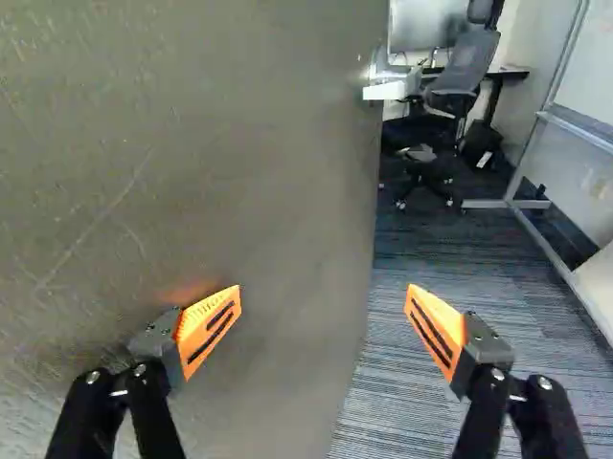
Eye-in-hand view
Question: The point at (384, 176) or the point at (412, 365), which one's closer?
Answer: the point at (412, 365)

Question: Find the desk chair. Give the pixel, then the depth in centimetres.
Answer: (465, 72), 139.2cm

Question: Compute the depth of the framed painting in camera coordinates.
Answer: framed painting not visible

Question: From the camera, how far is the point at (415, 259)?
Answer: 138.6cm

